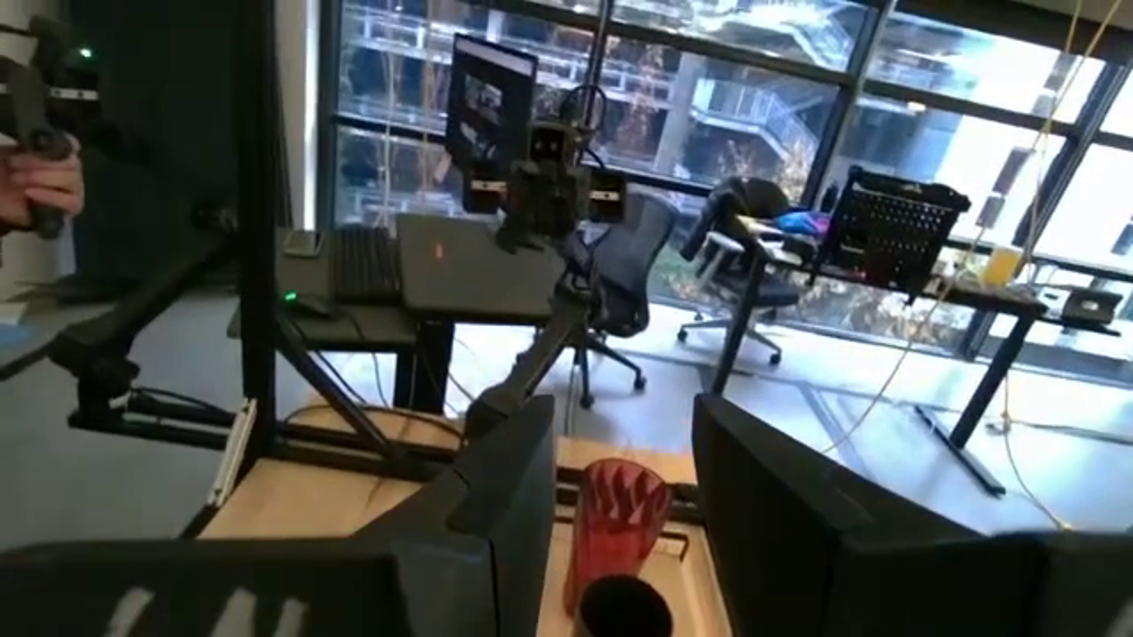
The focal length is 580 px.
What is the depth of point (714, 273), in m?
3.75
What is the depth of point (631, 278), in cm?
310.9
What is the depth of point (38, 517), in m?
1.75
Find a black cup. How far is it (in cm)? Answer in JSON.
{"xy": [624, 609], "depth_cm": 48.0}
